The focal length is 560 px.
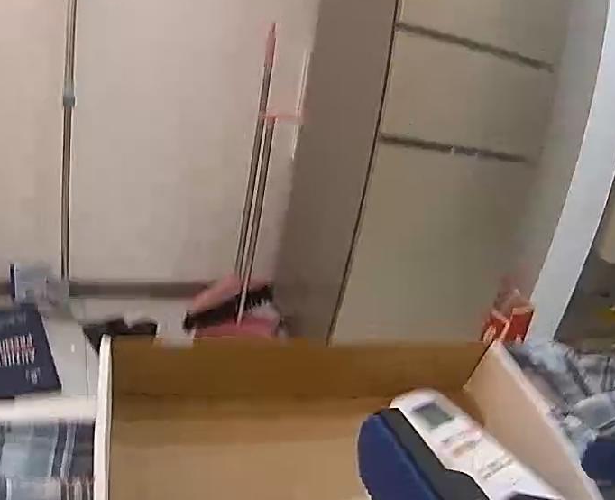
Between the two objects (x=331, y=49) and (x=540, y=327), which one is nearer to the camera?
(x=331, y=49)

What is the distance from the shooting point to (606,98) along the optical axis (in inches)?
59.16

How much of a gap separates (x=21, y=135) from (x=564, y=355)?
4.639ft

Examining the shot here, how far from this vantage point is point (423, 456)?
0.096 metres

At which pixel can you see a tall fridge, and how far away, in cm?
(465, 9), 113.7 cm

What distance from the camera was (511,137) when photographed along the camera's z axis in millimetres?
1331

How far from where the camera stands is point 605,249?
182.0 centimetres

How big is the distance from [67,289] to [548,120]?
1.458 metres

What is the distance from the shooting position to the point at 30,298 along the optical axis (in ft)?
4.936

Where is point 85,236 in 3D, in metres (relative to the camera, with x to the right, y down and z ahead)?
(-0.652, -0.043, 1.541)

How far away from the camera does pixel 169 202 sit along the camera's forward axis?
5.223 ft

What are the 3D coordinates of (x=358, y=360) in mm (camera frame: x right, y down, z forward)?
(30, 61, 310)

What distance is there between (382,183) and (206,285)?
2.453ft

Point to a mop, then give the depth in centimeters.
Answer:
(70, 81), 131.3 centimeters

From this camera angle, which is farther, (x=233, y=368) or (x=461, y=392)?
(x=461, y=392)

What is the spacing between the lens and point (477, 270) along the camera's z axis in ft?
4.920

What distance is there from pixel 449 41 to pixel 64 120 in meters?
0.995

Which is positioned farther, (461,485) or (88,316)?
(88,316)

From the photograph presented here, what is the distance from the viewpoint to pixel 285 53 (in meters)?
1.520
